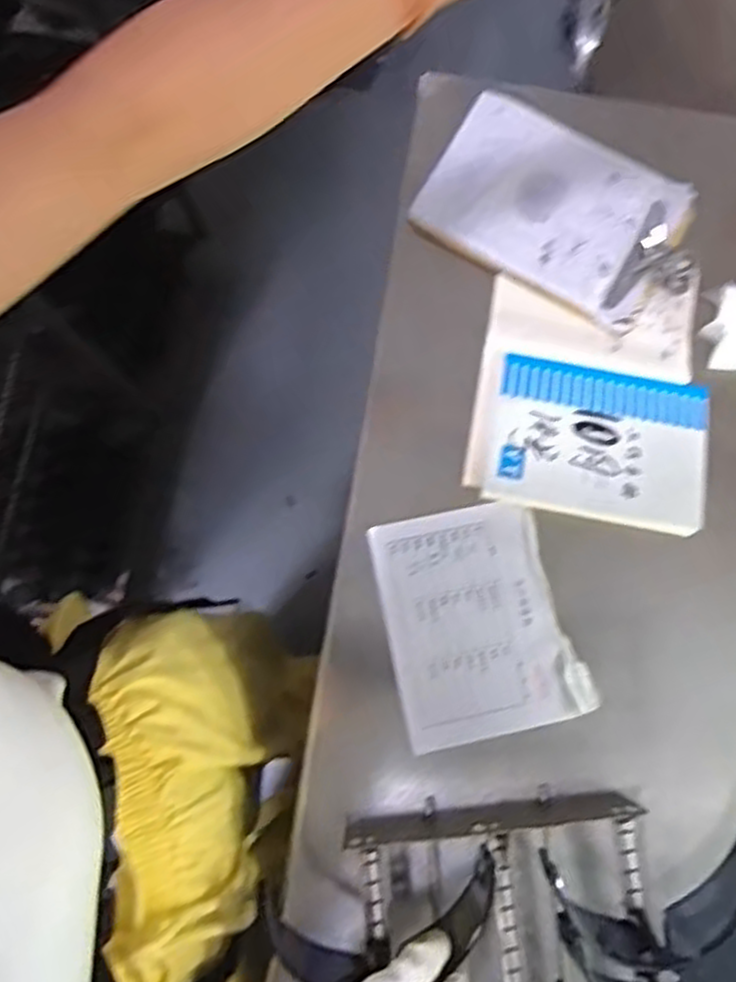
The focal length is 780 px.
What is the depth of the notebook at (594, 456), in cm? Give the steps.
Edges: (489, 420), (707, 460)
Actual span ≈ 17.9 cm
Span in the image = √((707 - 489)² + (460 - 420)²) = 222 px
Distance from the camera = focal length × actual span / span in the image = 780 × 17.9 / 222 = 62.9 cm
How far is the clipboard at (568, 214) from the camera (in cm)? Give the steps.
Edges: (441, 154), (685, 282)
Actual span ≈ 24.1 cm
Span in the image = √((685 - 441)² + (282 - 154)²) = 276 px
Distance from the camera = focal length × actual span / span in the image = 780 × 24.1 / 276 = 68.1 cm
